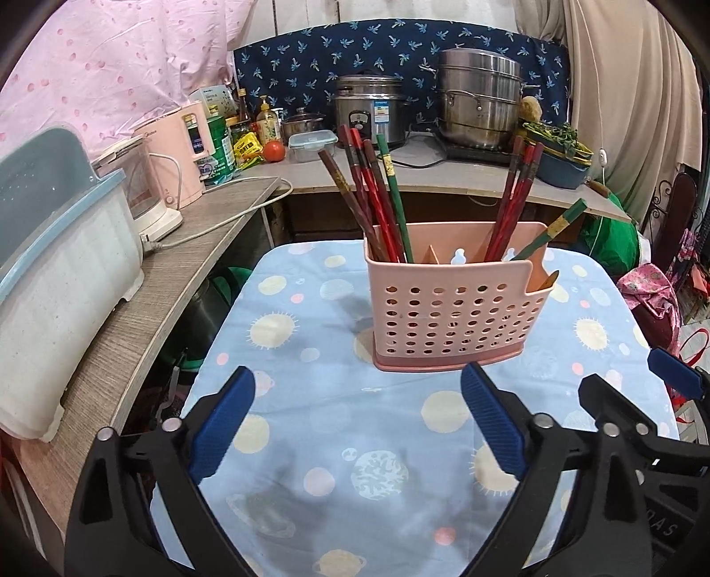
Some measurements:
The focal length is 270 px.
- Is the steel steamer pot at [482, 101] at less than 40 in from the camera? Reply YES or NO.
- YES
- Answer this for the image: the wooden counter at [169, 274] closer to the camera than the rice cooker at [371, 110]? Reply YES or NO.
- YES
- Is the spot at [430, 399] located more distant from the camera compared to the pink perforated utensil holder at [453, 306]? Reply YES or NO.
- YES
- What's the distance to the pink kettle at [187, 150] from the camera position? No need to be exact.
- 50 cm
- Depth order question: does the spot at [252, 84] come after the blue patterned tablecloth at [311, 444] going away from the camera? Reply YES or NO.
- YES
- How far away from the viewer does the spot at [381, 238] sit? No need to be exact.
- 24 cm
